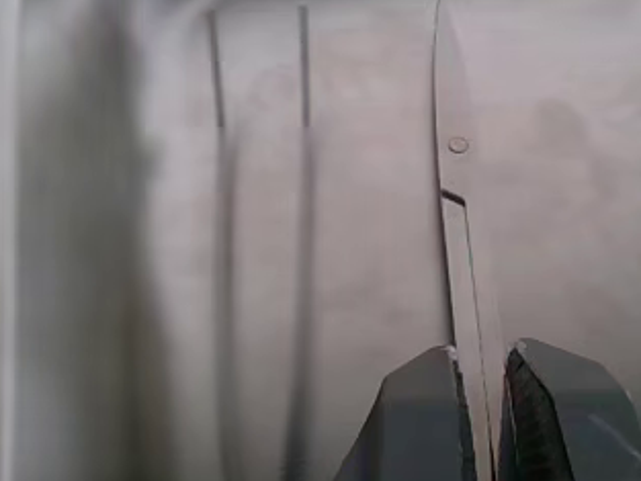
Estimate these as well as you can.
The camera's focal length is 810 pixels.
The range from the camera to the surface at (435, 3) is 14.1 cm.
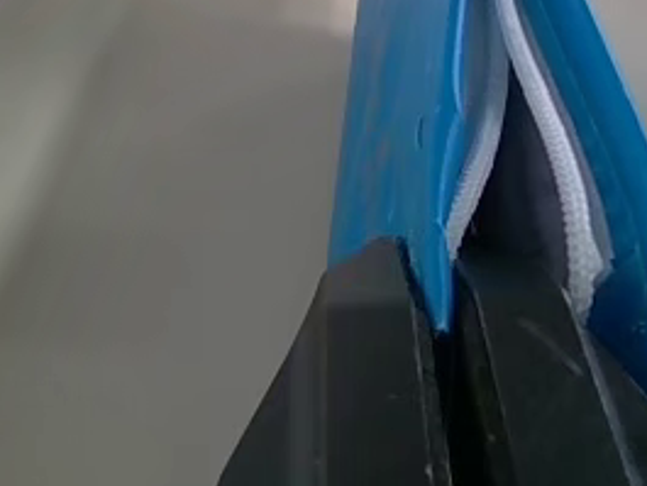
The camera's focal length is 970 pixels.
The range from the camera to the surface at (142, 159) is 20.9 cm.
